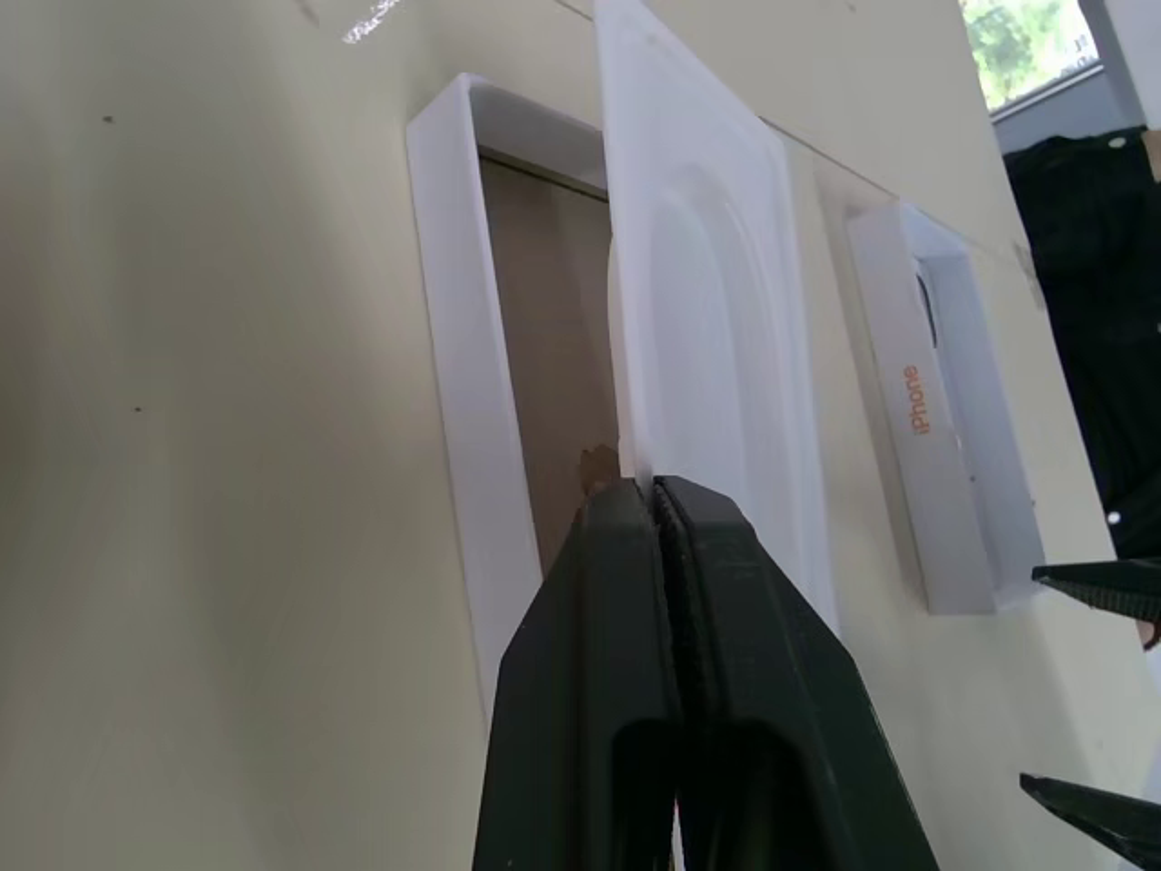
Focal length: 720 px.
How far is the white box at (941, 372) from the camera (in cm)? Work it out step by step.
True span ≈ 17.9 cm
Edge pixels: (905, 206), (993, 610)
Apparent span = √((993 − 905)² + (610 − 206)²) = 413 px
Distance = focal length × true span / apparent span = 720 × 17.9 / 413 = 31.2 cm
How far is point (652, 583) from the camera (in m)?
0.069
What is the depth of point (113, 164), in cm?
10.9
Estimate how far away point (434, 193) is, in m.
0.143
